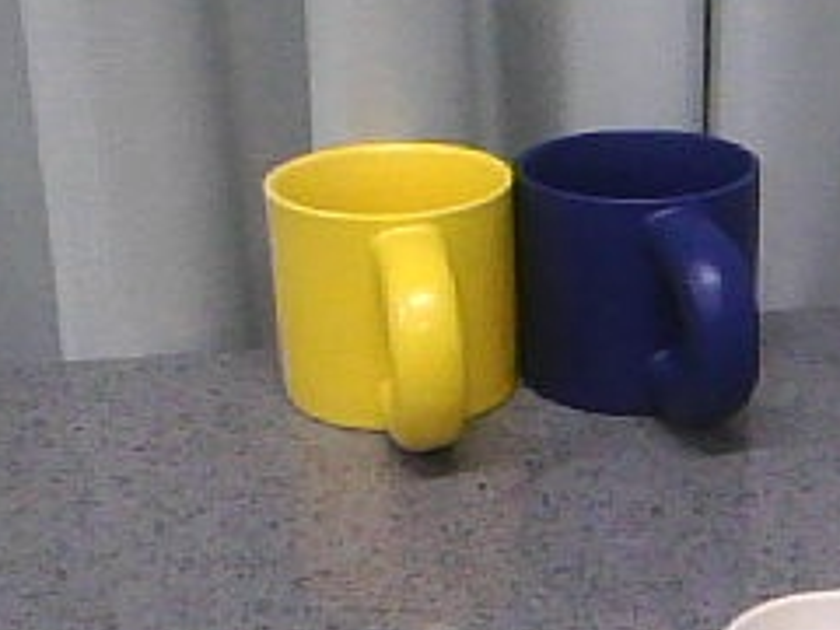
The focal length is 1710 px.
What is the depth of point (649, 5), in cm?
63.8
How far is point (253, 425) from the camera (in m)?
0.614
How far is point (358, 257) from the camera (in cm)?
57.4
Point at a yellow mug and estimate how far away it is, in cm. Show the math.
Location: (390, 236)
Edges: (278, 300), (513, 291)
Span in the image = √((513 − 278)² + (300 − 291)²) = 235 px
True span ≈ 8.2 cm
Distance from the camera = focal length × true span ÷ span in the image = 1710 × 8.2 ÷ 235 = 59.7 cm
